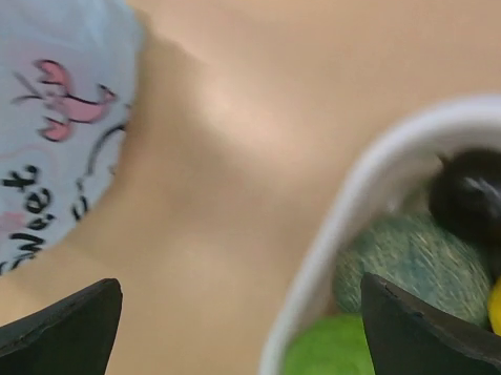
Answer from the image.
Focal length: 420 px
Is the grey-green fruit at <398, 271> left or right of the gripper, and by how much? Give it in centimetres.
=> Around 10.2 centimetres right.
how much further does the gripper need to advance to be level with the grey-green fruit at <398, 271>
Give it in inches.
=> Something like 3.0 inches.
